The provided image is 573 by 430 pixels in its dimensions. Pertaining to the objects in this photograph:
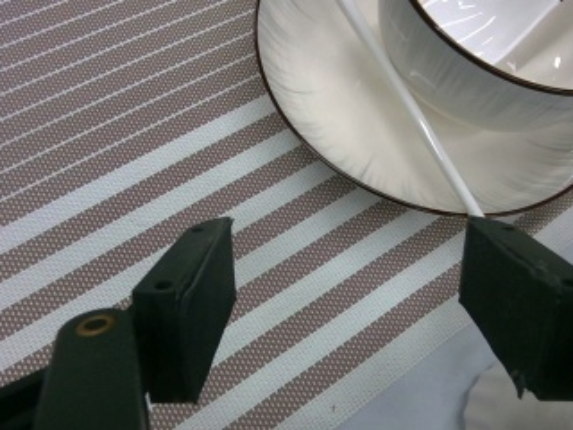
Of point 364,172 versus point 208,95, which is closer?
point 364,172

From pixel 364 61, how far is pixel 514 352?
0.17 metres

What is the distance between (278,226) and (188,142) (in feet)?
0.20

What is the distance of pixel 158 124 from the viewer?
0.20 metres

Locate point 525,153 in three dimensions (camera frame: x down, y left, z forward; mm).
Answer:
(-31, -121, 187)

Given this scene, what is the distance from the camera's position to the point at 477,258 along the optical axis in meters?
0.09

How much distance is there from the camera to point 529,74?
0.19 m

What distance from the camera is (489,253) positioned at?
84mm

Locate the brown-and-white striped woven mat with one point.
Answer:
(74, 153)

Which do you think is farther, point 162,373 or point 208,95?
point 208,95

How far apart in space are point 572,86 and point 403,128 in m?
0.08

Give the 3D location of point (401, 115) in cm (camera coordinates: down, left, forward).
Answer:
(-5.2, -6.0, 19.6)

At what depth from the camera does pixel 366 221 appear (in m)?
0.19

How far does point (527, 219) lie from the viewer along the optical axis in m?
0.19

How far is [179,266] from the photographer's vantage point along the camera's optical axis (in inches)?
3.04

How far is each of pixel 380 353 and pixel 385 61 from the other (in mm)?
128

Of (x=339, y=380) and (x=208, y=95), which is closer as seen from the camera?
(x=339, y=380)

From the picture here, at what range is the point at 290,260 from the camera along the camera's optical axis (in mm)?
179

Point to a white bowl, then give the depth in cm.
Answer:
(520,45), 17.1 cm
